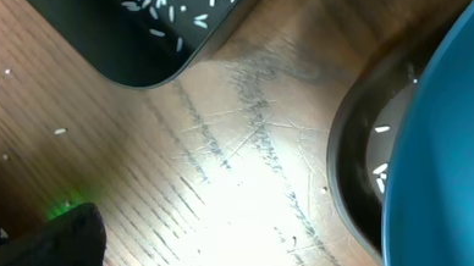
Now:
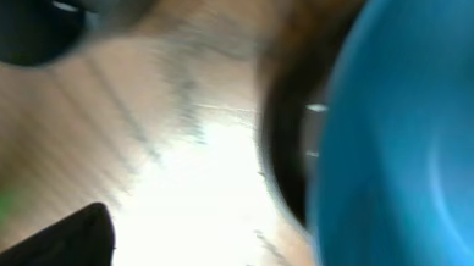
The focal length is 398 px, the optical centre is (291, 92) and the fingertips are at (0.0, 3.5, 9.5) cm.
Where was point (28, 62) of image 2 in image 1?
[130, 83]
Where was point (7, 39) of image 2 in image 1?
[116, 62]
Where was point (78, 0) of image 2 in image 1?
[170, 28]
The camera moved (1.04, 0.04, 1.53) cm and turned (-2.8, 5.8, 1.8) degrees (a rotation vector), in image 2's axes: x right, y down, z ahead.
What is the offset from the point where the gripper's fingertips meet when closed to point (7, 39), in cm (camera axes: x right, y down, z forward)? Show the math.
In image 1: (116, 62)
Lens distortion: small
Corrected for the turn = (116, 62) rotated by (2.8, -5.8, -1.8) degrees = (63, 47)
Shift in x = 63 − 7 = 56 px
Pixels from centre = 63 − 291 = -228 px
Depth = (focal length × move right − pixels from centre × move ahead) / shift = (398 × 1.04 − (-228) × 1.53) / 56 = (413.92 − (-348.84)) / 56 = 762.76 / 56 = 13.6 cm
Right of the camera = (x − centre x) × depth / focal length = (7 − 291) × 13.6 / 398 = -9.7 cm
Down from the camera = (y − centre y) × depth / focal length = (39 − 92) × 13.6 / 398 = -1.8 cm
From the fingertips = (right, down, depth) − fingertips = (-9.7, -1.8, 13.6) − (0.0, 3.5, 9.5) = (-9.7, -5.3, 4.1) cm
Between the fingers? no
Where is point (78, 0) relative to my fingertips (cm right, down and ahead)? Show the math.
In image 1: (170, 28)
Lens distortion: small
Corrected for the turn = (170, 28) rotated by (2.8, -5.8, -1.8) degrees = (121, 10)
Shift in x = 121 − 78 = 43 px
Pixels from centre = 121 − 291 = -170 px
Depth = (focal length × move right − pixels from centre × move ahead) / shift = (398 × 1.04 − (-170) × 1.53) / 43 = (413.92 − (-260.1)) / 43 = 674.02 / 43 = 15.7 cm
Right of the camera = (x − centre x) × depth / focal length = (78 − 291) × 15.7 / 398 = -8.4 cm
Down from the camera = (y − centre y) × depth / focal length = (0 − 92) × 15.7 / 398 = -3.6 cm
From the fingertips = (right, down, depth) − fingertips = (-8.4, -3.6, 15.7) − (0.0, 3.5, 9.5) = (-8.4, -7.1, 6.2) cm
Between the fingers? no
